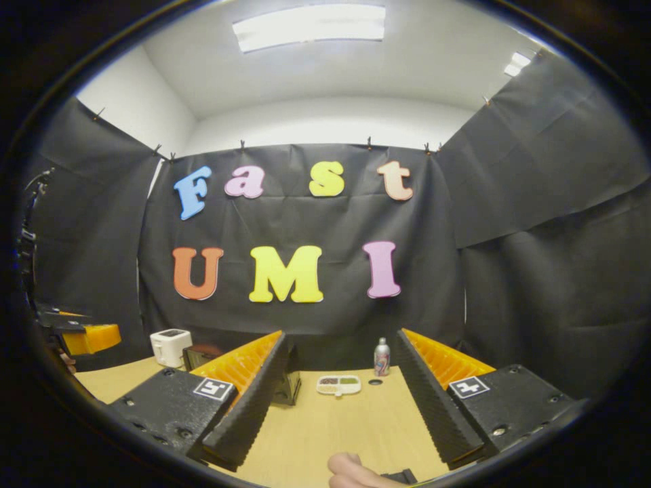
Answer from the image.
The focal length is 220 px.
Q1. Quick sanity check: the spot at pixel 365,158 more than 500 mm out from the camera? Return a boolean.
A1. true

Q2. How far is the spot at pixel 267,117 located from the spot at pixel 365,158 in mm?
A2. 1208 mm

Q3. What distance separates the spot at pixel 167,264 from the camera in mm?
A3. 963 mm

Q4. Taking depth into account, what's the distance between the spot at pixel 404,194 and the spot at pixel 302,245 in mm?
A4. 623 mm

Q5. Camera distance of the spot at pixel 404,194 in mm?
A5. 1109 mm

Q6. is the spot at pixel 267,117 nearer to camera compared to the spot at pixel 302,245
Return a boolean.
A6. false

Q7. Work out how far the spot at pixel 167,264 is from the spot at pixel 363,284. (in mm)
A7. 1051 mm

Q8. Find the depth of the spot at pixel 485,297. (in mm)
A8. 782 mm

